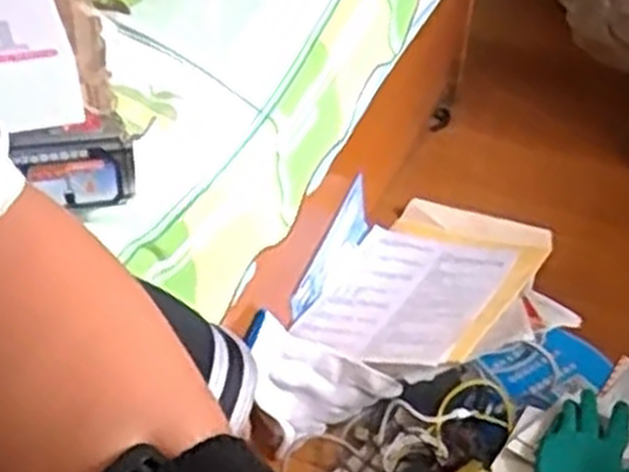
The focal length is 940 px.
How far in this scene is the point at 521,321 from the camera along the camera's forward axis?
1023 millimetres

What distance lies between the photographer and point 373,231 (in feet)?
4.24

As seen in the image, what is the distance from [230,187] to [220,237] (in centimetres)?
4.3

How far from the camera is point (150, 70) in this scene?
78.9 cm

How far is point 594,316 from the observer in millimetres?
1247

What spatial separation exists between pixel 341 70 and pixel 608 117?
728mm

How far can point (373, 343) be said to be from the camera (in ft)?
3.51

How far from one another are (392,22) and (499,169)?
18.75 inches

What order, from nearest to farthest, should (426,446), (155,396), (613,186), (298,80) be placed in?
1. (155,396)
2. (298,80)
3. (426,446)
4. (613,186)

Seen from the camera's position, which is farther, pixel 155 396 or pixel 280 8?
pixel 280 8

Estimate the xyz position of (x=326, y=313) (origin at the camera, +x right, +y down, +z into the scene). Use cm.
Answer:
(1.5, 9.5, 113.8)

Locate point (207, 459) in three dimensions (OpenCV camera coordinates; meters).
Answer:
(-0.034, 0.072, 0.302)

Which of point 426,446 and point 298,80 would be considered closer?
point 298,80

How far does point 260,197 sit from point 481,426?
368mm

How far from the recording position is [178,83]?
79.3 cm

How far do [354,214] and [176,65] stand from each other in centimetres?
45.8

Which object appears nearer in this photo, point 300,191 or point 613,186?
point 300,191

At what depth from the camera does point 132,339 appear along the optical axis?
1.067 ft

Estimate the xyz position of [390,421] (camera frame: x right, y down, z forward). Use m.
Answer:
(0.083, 0.202, 1.010)

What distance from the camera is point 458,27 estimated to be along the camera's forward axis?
1.51m

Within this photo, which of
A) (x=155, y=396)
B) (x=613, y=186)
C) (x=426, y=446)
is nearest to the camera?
(x=155, y=396)

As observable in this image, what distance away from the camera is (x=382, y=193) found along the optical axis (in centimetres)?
137.3

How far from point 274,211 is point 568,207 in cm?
65.3
